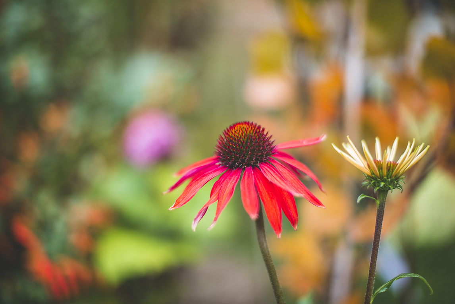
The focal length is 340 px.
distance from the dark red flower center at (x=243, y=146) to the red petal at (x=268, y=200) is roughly 1.7 in
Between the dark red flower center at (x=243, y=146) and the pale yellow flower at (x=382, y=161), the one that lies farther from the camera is the dark red flower center.
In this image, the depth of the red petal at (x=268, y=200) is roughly 7.4 in.
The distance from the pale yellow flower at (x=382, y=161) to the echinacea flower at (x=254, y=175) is 2.7 in.
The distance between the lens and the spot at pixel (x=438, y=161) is 11.3 in.
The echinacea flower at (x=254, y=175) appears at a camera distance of 7.9 in.
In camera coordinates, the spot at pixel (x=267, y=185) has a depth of 7.7 in.
